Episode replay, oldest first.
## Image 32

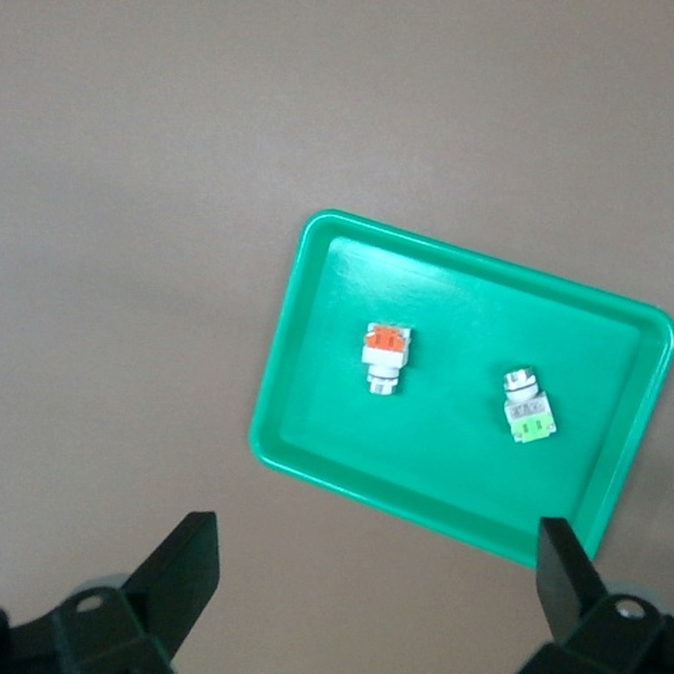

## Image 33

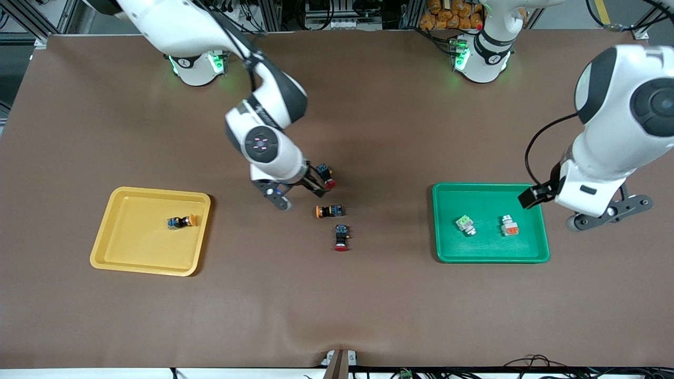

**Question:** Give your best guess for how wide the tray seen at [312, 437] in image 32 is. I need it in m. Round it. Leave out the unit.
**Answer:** 0.34

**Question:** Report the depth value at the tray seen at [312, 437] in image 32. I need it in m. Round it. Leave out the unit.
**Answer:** 0.54

